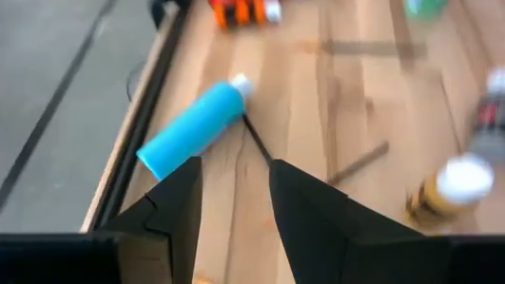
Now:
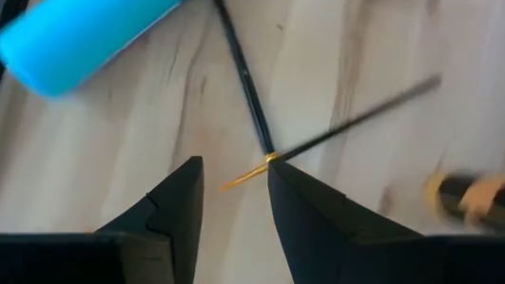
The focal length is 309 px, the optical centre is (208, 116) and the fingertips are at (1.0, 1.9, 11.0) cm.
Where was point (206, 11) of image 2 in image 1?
[242, 131]
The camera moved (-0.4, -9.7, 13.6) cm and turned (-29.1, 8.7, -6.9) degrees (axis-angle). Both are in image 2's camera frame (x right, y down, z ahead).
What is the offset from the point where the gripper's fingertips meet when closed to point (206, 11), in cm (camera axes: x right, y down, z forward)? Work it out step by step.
In image 1: (242, 131)
Lens distortion: small
With the camera's turn undone = (242, 131) rotated by (29.1, -8.7, 6.9) degrees = (203, -35)
Shift in y = -35 - 11 = -46 px
Pixels from centre = -35 - 116 = -151 px
Depth = (focal length · move down - pixels from centre · move ahead) / shift = (309 · (-9.7) - (-151) · 13.6) / (-46) = (-2997.3 - (-2053.6)) / (-46) = -943.7 / (-46) = 20.5 cm
Right of the camera = (x - centre x) · depth / focal length = (206 - 208) · 20.5 / 309 = -0.1 cm
Down from the camera = (y - centre y) · depth / focal length = (11 - 116) · 20.5 / 309 = -7.0 cm
Offset = (right, down, depth) - fingertips = (-0.1, -7.0, 20.5) - (1.0, 1.9, 11.0) = (-1.1, -8.9, 9.5) cm
Between the fingers? no
